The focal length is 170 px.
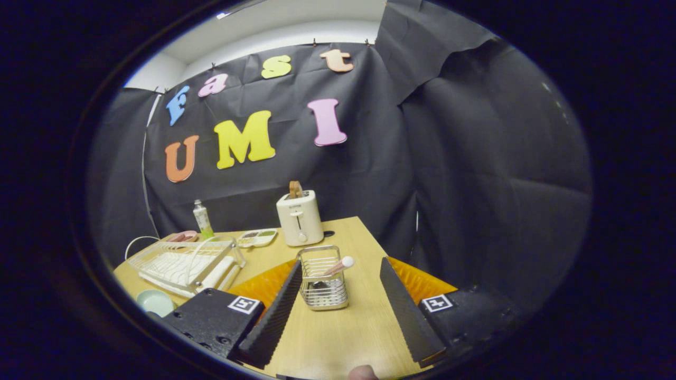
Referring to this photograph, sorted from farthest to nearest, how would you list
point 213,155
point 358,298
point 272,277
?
1. point 213,155
2. point 358,298
3. point 272,277

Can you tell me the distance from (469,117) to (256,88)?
103.5cm

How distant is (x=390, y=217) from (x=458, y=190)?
398 mm

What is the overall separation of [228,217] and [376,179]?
0.801 m

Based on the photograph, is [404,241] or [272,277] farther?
[404,241]

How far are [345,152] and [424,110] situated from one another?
440 mm

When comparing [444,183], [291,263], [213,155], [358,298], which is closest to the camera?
[291,263]

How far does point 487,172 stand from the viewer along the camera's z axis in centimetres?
36.0

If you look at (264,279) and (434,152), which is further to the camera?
(434,152)

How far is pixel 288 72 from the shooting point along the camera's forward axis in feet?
2.306

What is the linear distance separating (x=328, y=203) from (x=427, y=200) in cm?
47.9

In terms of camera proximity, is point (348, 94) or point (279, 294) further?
point (348, 94)

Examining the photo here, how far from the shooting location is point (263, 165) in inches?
29.52

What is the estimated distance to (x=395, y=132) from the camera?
0.783 m

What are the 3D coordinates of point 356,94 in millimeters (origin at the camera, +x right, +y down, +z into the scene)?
(70, -605, 752)

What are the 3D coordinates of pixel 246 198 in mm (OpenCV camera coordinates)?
(-476, 25, 749)

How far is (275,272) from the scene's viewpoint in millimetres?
113

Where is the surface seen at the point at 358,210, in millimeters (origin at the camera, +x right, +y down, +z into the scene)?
(75, 93, 830)

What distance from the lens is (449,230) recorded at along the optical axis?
0.585 metres

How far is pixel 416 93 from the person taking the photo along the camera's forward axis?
1.897 ft

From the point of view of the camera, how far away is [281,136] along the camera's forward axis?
750 millimetres

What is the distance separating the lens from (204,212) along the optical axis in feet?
1.663

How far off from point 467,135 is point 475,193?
21.6cm
